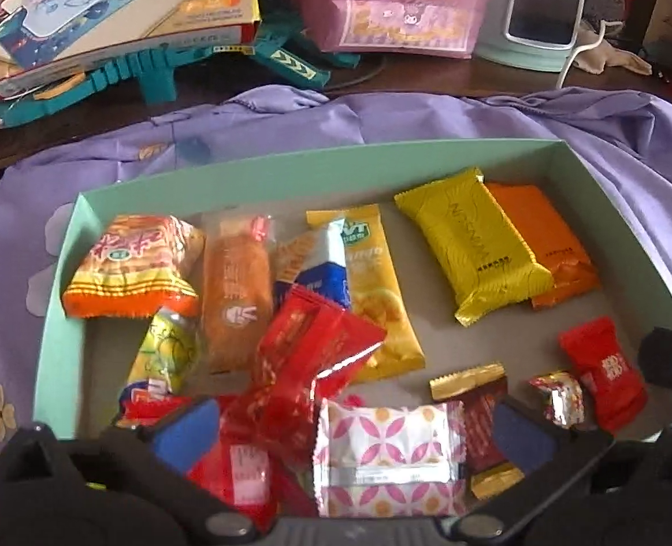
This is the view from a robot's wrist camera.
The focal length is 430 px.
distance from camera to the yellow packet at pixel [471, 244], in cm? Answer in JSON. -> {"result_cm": 27.8}
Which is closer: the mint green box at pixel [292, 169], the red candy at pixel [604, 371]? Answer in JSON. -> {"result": "red candy"}
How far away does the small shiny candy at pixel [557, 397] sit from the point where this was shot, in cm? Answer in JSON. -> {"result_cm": 21.6}
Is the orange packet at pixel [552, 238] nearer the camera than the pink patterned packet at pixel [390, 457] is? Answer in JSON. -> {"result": false}
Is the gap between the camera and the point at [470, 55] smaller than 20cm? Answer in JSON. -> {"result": false}
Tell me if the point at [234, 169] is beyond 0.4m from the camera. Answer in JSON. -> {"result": false}
